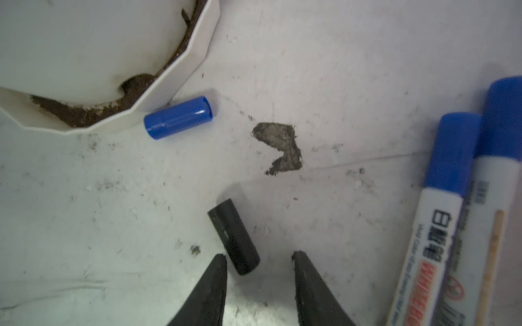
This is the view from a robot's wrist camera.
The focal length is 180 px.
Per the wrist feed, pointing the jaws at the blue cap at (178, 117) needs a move up.
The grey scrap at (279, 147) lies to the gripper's right.
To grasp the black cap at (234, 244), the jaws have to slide left.
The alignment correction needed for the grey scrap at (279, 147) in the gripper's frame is 1.3 centimetres right and 4.7 centimetres up.
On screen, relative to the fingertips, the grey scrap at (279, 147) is higher.
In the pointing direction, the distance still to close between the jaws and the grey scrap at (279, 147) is 3.1 centimetres.
